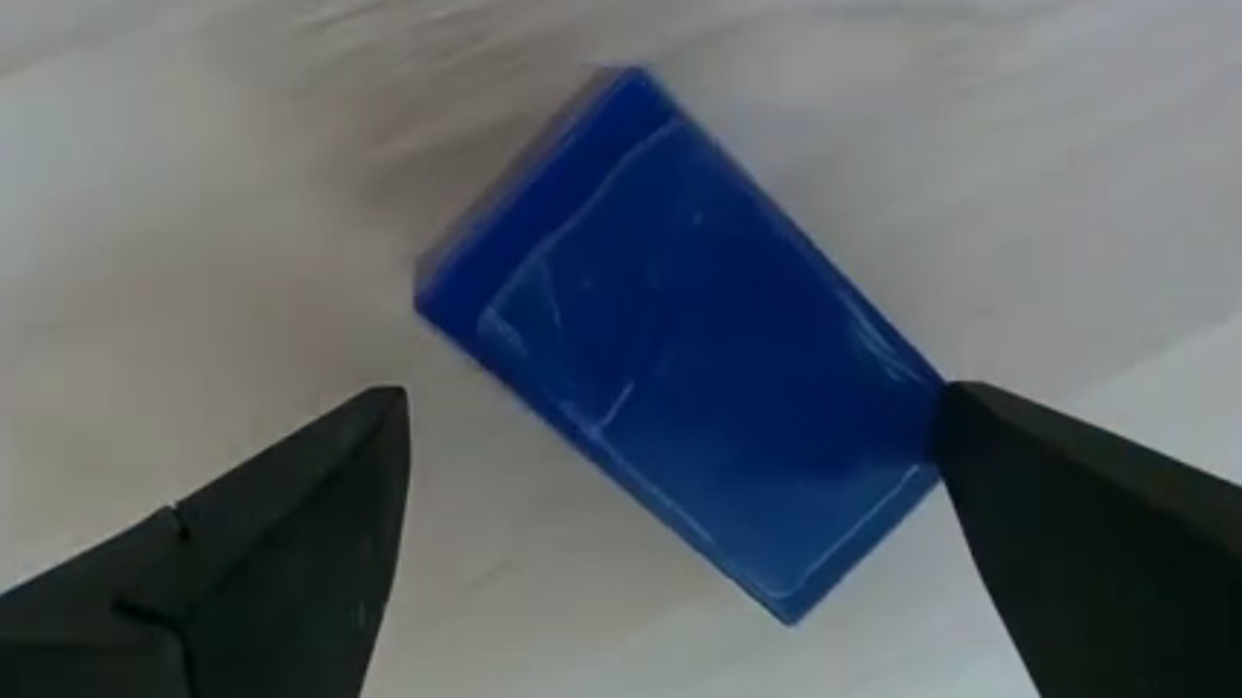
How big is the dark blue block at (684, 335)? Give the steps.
Actual size: about 5.9 cm
Opposite edges: (510, 172), (892, 530)
Size in the image = sqrt((892 - 510)^2 + (530 - 172)^2) = 524 px
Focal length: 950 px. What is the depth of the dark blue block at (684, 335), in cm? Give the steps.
Depth = focal length * actual size / size in the image = 950 * 5.9 / 524 = 10.7 cm
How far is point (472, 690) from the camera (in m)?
0.118
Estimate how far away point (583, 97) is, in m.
0.102
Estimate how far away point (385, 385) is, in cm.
10.7
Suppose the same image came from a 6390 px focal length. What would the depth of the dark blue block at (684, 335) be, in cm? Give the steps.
Depth = focal length * actual size / size in the image = 6390 * 5.9 / 524 = 71.9 cm
